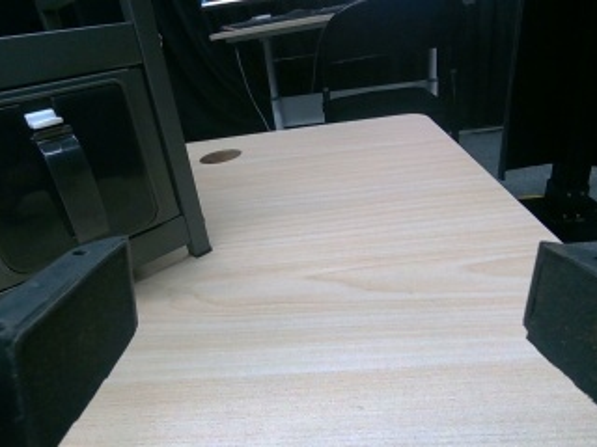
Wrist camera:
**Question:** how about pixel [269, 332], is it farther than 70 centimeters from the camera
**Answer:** No.

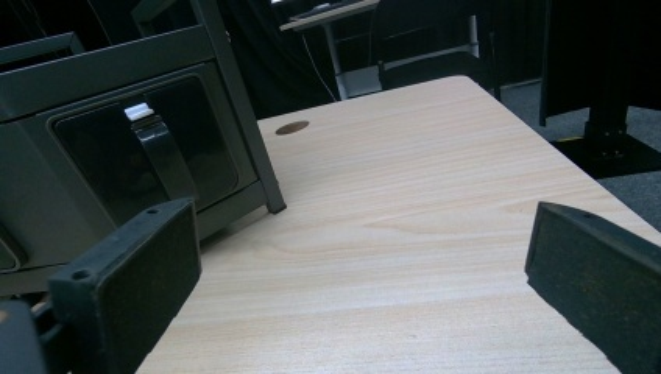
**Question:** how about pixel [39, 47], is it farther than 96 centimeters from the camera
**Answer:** No.

